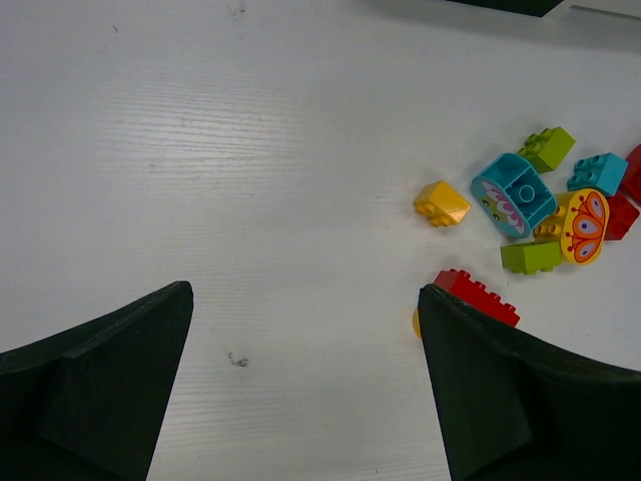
Q: Knock the butterfly-printed disc into the yellow brick seen at (441, 202): which way does the yellow brick seen at (441, 202) go on camera, left or right?
A: left
Q: If you walked around to the far side and faced the camera, would the butterfly-printed disc be on your left or right relative to the yellow brick seen at (441, 202)?
A: left
